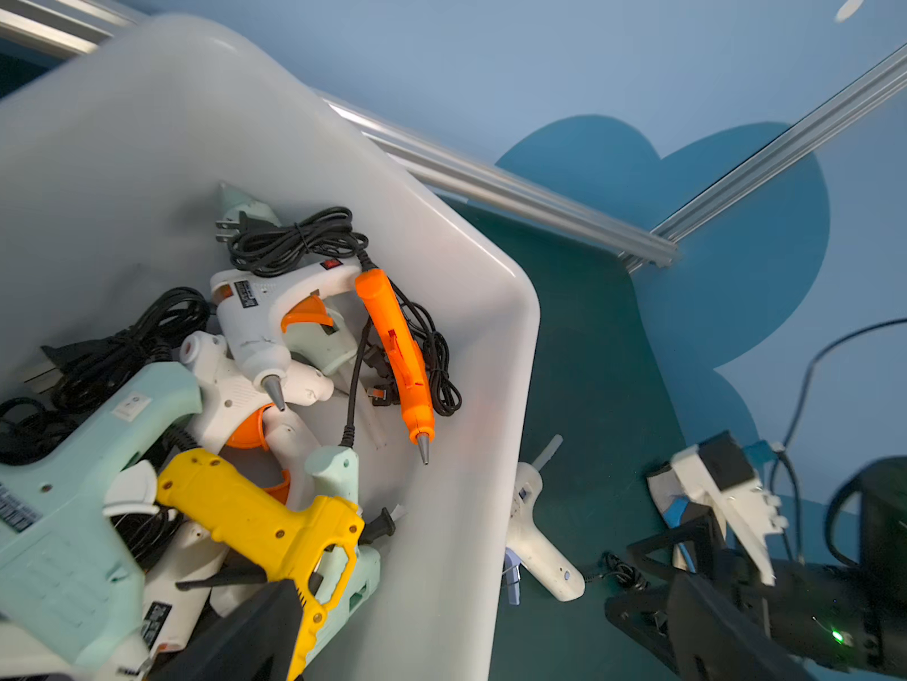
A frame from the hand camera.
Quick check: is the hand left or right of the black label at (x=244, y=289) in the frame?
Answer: Right.
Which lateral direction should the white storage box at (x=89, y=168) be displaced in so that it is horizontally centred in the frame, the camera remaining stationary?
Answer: Right.
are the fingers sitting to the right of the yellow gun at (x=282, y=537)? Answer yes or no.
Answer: Yes.
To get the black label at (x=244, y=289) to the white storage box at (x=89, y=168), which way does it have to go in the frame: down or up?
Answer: Up.
